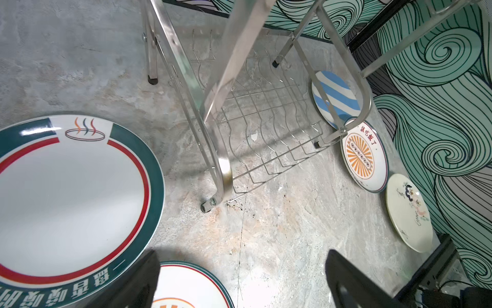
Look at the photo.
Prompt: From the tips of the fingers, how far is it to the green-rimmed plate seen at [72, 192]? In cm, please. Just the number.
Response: 24.3

